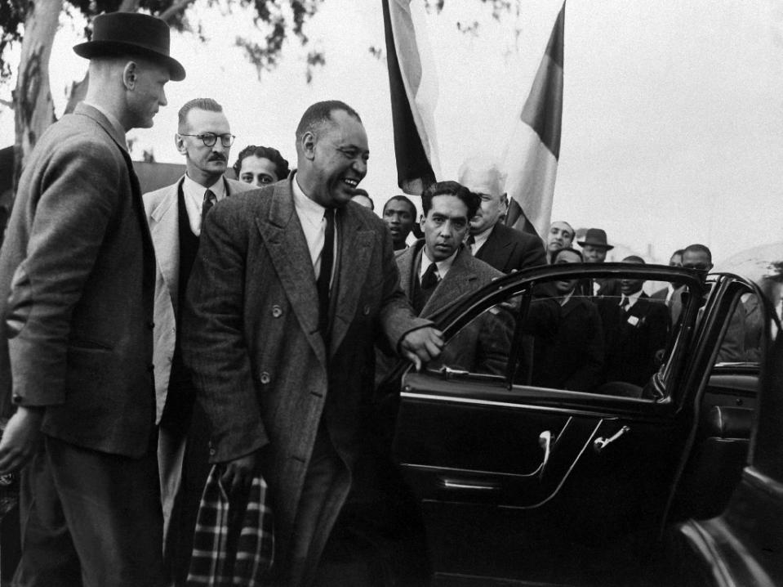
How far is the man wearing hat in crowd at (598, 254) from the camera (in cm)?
500.8
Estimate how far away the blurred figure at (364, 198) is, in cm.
475.8
